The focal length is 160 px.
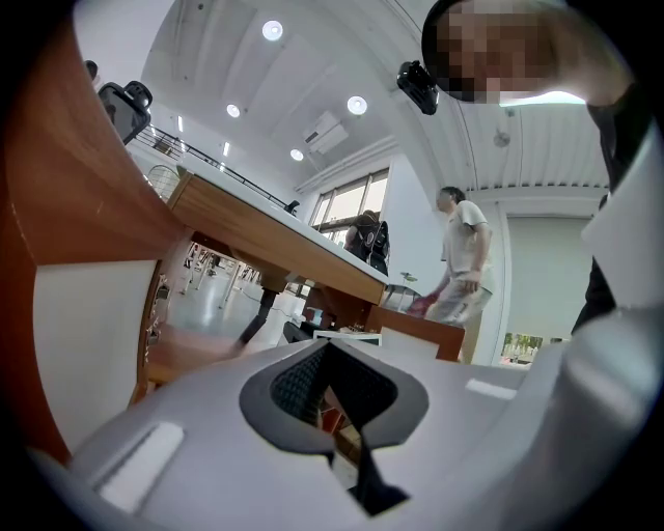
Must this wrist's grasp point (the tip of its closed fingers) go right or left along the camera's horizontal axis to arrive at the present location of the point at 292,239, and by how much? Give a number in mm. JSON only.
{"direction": "left", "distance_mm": 71}

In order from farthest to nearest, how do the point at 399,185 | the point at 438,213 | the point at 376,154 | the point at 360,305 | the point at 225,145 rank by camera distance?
the point at 225,145
the point at 376,154
the point at 399,185
the point at 438,213
the point at 360,305

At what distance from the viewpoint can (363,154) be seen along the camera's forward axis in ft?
13.83

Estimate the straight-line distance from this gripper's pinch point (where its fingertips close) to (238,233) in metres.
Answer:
0.20

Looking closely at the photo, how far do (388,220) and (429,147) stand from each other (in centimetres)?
164.1

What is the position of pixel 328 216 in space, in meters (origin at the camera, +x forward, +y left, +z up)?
(5.520, -0.072, 1.627)

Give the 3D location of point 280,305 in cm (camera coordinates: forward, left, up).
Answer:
(230.6, 70.4, -68.5)

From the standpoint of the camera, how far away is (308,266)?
307mm

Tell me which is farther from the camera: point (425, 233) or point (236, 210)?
point (425, 233)

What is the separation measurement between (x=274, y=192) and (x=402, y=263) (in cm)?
610.7

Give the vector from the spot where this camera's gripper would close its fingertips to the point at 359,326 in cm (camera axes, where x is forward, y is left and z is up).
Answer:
(38.9, -10.4, -16.7)

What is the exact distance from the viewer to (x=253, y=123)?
4.47 meters

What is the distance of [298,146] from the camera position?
5255mm

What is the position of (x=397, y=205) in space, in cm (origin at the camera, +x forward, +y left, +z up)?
(307.3, -153.0, 118.6)

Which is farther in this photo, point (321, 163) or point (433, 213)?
point (321, 163)

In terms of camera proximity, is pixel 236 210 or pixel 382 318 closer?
pixel 236 210

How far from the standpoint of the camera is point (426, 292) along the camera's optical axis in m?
2.12

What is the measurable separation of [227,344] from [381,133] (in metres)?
5.64

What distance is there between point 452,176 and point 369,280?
2748 mm

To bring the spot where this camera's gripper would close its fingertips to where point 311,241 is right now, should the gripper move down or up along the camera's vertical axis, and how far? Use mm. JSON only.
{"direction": "up", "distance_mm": 93}

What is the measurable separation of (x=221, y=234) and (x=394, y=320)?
1.483 ft

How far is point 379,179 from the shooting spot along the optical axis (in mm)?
4311

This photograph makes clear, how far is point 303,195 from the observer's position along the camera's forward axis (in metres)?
7.25

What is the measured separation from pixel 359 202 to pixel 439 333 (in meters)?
4.72

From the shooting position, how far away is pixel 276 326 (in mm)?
1284

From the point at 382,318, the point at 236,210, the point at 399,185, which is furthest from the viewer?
the point at 399,185

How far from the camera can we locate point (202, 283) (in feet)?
4.93
